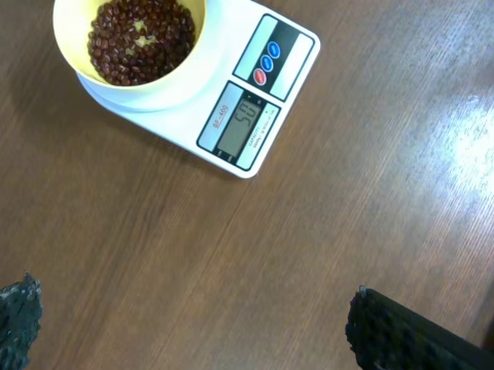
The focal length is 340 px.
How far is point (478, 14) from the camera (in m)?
0.32
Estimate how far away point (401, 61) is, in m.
0.32
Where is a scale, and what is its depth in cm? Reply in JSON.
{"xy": [257, 51], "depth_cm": 30.9}
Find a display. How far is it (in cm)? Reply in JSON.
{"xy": [244, 118], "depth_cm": 30.7}
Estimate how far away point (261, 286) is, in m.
0.31
